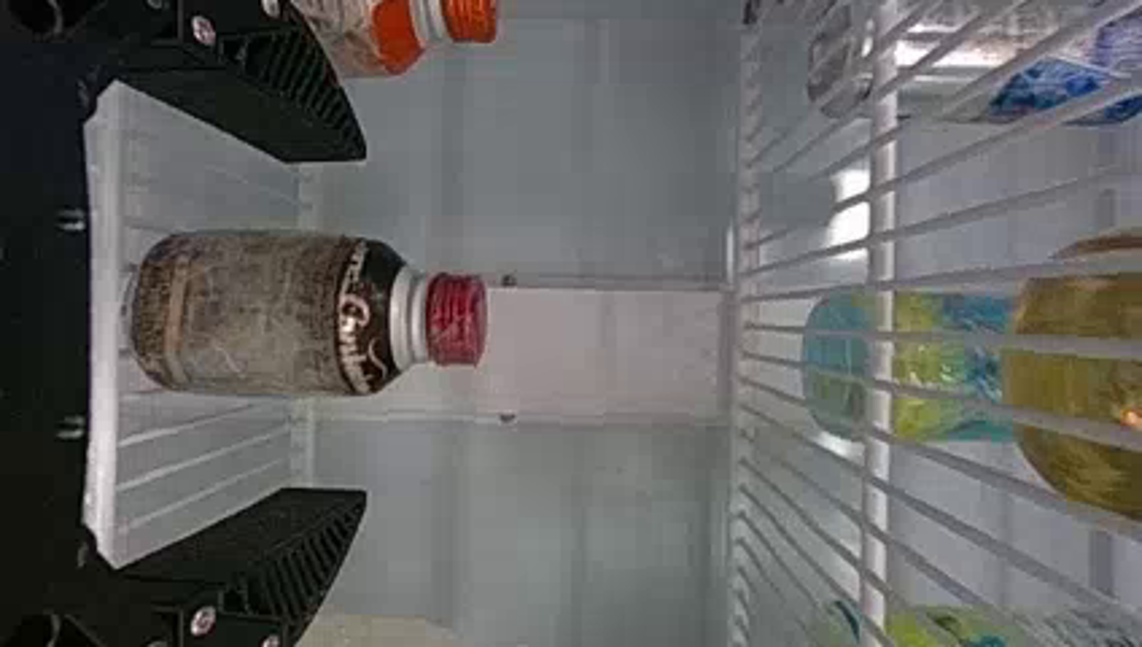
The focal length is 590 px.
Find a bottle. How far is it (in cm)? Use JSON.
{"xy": [276, 314], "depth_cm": 21.3}
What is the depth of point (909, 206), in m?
0.393
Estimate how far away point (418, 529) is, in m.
0.397
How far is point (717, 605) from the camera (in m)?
0.393
